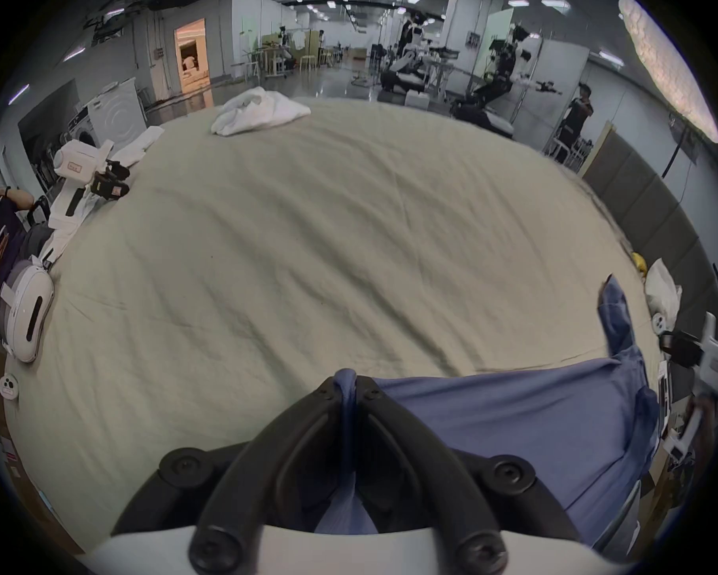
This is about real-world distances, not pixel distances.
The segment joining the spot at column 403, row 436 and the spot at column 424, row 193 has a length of two hundred ninety-four millimetres.
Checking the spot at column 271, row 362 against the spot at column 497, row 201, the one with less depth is the spot at column 271, row 362.
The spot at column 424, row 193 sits two hundred eighty-three millimetres from the camera.
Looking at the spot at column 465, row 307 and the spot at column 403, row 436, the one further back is the spot at column 465, row 307.
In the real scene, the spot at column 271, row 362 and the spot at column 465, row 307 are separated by one hundred seventy-five millimetres, point to point.
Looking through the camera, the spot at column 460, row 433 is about one hundred thirty-seven millimetres away.
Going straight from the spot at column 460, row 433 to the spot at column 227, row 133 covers six hundred six millimetres.
